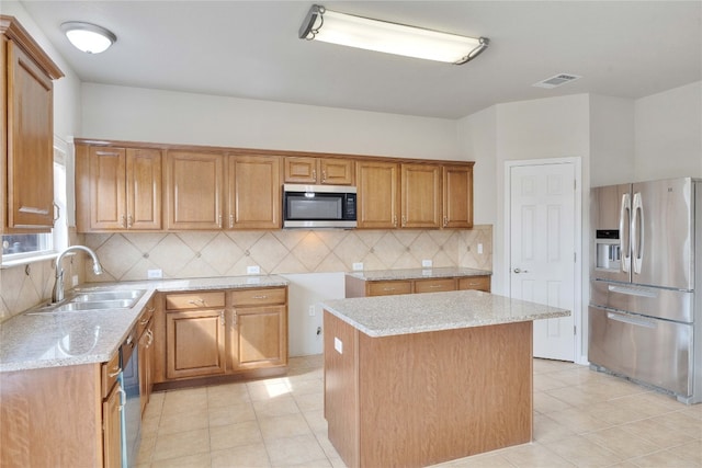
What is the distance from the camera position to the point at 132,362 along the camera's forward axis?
221cm

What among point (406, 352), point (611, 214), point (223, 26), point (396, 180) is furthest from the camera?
point (396, 180)

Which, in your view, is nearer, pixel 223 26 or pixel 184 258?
pixel 223 26

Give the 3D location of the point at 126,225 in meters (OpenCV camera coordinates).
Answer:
(-1.95, -0.08, 3.55)

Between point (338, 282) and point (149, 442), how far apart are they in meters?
2.38

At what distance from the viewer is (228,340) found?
3.57m

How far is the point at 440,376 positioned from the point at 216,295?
82.1 inches

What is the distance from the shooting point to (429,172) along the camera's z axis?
460 cm

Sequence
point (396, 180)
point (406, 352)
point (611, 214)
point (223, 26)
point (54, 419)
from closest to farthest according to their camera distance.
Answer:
point (54, 419), point (406, 352), point (223, 26), point (611, 214), point (396, 180)

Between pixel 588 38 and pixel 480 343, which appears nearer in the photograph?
pixel 480 343

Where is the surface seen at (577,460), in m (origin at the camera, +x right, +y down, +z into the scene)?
(1.32, 1.32, 2.38)

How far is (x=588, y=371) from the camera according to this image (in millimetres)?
3904

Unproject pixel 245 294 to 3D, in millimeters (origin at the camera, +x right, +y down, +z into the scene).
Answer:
(-941, 536, 3619)

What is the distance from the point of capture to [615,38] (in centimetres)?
292

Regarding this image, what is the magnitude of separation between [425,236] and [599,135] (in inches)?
82.0

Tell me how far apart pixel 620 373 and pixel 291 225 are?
3302 millimetres

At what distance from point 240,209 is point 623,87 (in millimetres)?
3856

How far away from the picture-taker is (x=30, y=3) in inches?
95.3

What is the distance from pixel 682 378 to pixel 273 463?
3.16 meters

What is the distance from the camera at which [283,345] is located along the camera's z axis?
3.74 m

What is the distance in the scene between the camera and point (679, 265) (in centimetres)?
321

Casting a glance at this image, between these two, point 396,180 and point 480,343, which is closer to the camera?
point 480,343

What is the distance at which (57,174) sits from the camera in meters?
3.26
